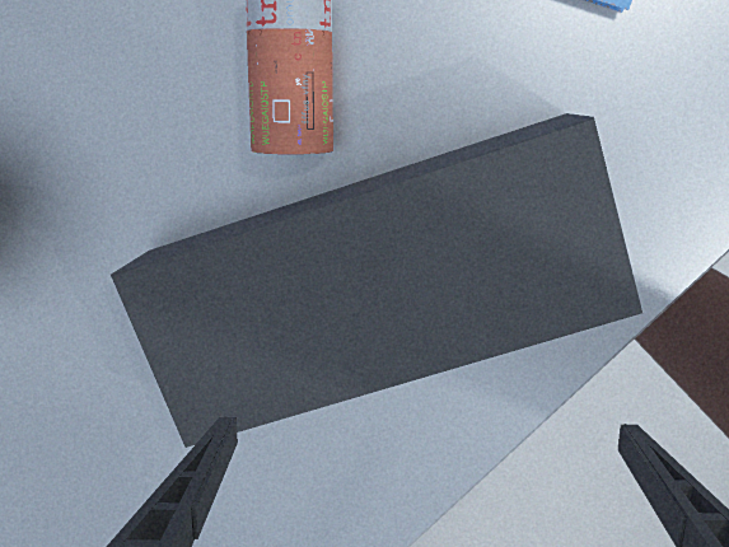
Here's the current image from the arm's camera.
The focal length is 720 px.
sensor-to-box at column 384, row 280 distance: 27.4 cm
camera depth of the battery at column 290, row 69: 27.0 cm
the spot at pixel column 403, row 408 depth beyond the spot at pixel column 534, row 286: 6.4 cm
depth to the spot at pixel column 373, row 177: 30.6 cm
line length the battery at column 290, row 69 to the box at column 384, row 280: 8.6 cm
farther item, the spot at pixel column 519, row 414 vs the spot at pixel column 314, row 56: the spot at pixel column 519, row 414
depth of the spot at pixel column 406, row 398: 33.5 cm
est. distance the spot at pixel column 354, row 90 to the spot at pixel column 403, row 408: 14.5 cm
